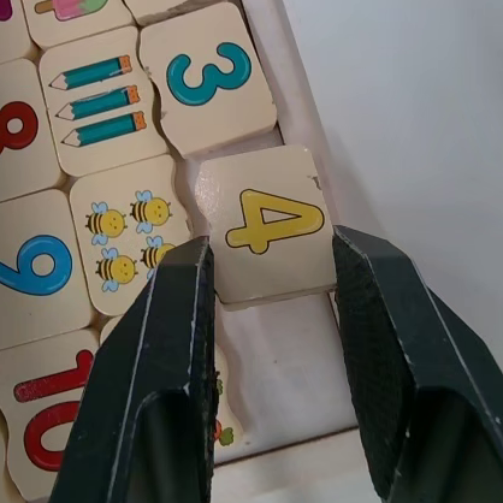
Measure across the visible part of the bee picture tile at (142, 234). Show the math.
Real span: about 2.7 cm
Opposite edges: (81, 250), (188, 223)
Span in the image = sqrt((188 - 81)^2 + (250 - 223)^2) = 110 px
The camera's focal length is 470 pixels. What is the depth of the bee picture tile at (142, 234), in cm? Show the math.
Distance from the camera = focal length * real span / span in the image = 470 * 2.7 / 110 = 11.5 cm
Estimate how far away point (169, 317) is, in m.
0.07
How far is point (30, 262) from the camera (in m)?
0.12
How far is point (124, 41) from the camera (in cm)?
12.0
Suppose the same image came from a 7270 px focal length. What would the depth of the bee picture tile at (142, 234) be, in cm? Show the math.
Distance from the camera = focal length * real span / span in the image = 7270 * 2.7 / 110 = 178.4 cm
